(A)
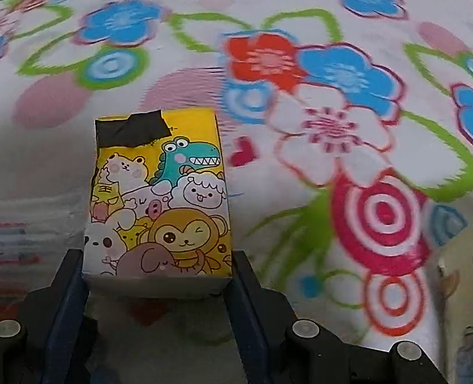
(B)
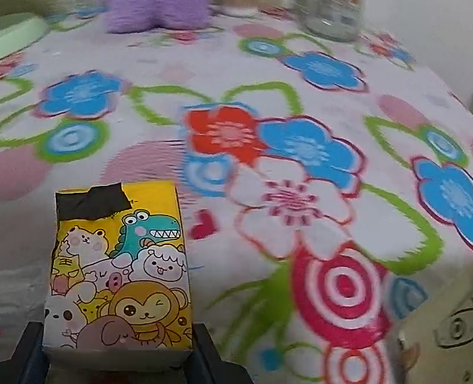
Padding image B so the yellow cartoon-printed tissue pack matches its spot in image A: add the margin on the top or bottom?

bottom

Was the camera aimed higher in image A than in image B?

no

